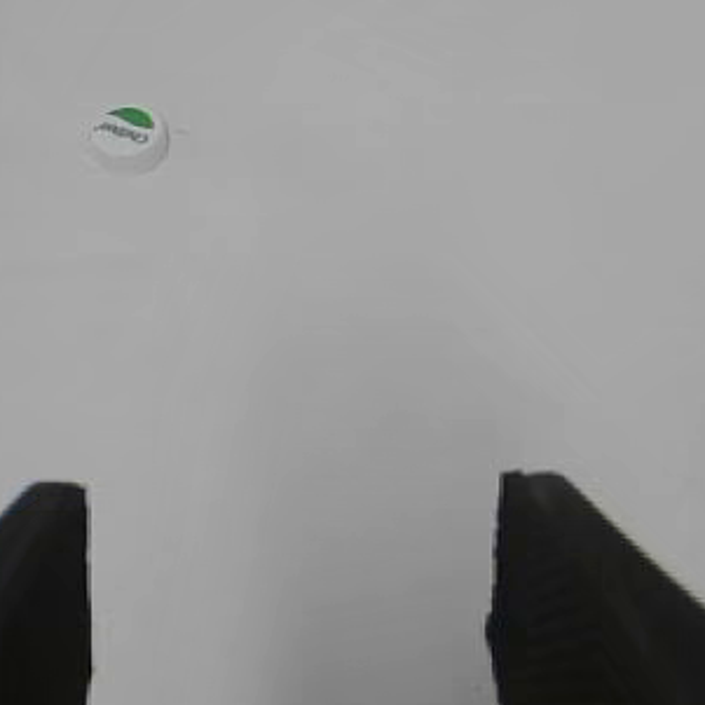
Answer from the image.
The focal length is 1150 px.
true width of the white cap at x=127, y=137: 3.3cm.
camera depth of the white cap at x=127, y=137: 47.5cm.
